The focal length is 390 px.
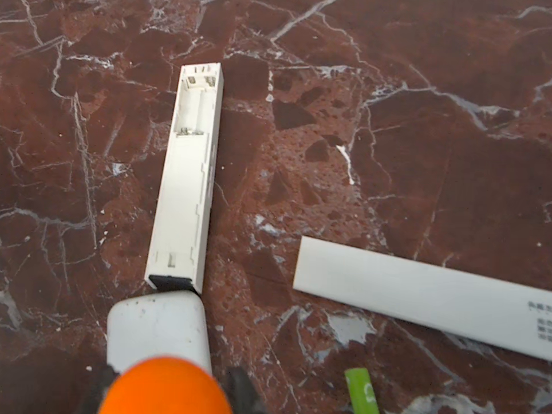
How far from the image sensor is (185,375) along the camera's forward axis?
64 millimetres

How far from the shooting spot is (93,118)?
28.4 cm

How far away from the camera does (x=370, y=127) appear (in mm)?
270

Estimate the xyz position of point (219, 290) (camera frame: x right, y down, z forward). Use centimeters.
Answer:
(-3.4, 4.5, 22.8)

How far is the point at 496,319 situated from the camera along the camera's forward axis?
218 mm

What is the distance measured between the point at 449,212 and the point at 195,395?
0.212m

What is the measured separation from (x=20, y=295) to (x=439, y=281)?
0.241 metres

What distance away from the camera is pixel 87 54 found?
0.315m

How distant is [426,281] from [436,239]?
2.5 cm

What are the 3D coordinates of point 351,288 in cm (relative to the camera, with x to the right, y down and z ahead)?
(3.5, 3.9, 22.5)

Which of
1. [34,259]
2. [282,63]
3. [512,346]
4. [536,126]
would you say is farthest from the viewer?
[282,63]

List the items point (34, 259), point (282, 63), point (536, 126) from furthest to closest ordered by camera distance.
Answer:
point (282, 63), point (536, 126), point (34, 259)

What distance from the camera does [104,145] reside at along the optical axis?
10.72 inches

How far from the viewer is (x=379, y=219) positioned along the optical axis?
9.63 inches

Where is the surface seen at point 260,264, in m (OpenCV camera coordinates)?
(-0.011, 0.031, 0.234)

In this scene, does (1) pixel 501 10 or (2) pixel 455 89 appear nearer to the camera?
(2) pixel 455 89

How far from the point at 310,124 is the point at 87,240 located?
0.548ft

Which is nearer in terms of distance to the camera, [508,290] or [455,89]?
[508,290]

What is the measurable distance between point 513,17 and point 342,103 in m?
0.125

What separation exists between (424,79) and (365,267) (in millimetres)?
131

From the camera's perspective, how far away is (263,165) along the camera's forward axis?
26.2cm

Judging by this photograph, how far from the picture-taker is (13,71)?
1.023 ft

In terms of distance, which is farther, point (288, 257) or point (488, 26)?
point (488, 26)
